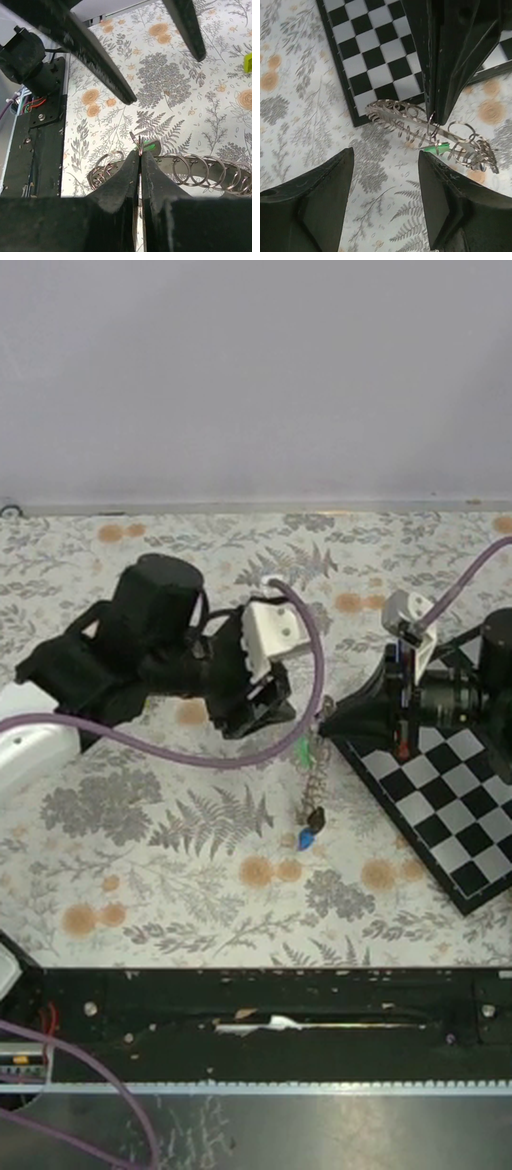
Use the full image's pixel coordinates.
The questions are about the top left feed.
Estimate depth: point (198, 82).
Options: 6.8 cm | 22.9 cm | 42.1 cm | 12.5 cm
42.1 cm
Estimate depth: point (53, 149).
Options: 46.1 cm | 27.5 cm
46.1 cm
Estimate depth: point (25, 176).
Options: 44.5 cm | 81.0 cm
44.5 cm
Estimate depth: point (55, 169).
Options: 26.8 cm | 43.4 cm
43.4 cm
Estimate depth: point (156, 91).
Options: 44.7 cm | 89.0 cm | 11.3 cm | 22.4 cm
44.7 cm
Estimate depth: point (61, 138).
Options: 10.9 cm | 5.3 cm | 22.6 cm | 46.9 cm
46.9 cm
